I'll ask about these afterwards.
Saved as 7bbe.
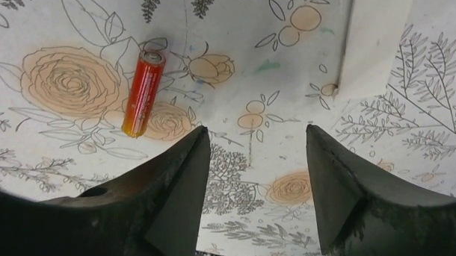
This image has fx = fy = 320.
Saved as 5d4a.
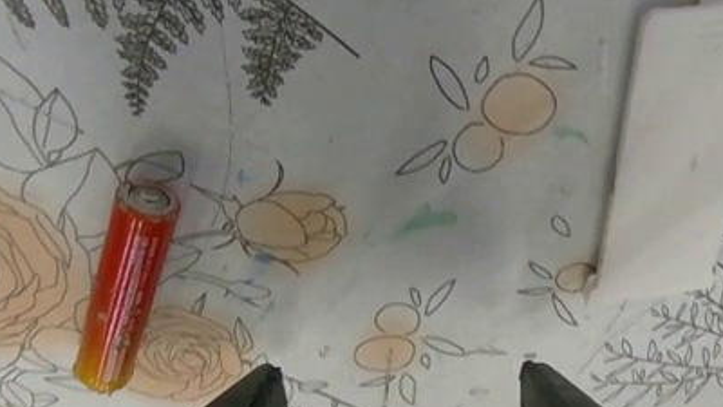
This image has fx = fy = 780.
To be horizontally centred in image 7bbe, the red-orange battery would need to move right.
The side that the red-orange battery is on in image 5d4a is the left.
